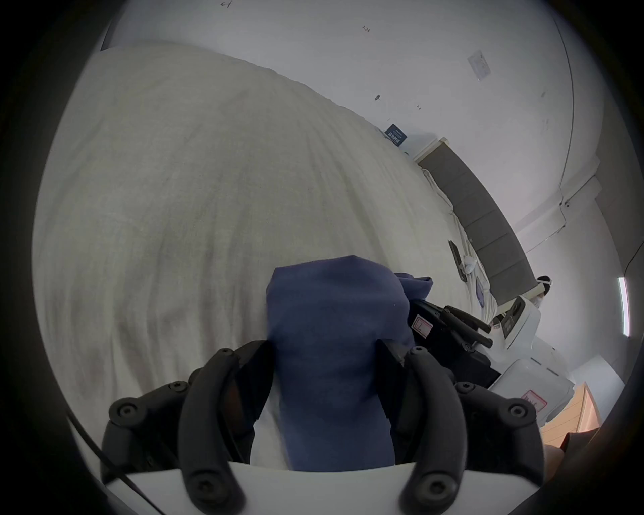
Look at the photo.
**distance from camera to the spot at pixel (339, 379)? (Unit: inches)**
3.9 in

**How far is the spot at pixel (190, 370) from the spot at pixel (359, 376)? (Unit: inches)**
3.9 in

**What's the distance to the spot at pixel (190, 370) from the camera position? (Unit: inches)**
3.0 in

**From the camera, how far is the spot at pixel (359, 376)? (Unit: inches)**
4.0 in

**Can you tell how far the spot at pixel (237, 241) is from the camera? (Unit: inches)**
5.2 in

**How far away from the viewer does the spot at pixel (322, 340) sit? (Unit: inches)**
4.2 in

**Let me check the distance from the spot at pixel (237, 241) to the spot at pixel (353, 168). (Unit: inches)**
11.1 in

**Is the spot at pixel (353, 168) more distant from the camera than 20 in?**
no

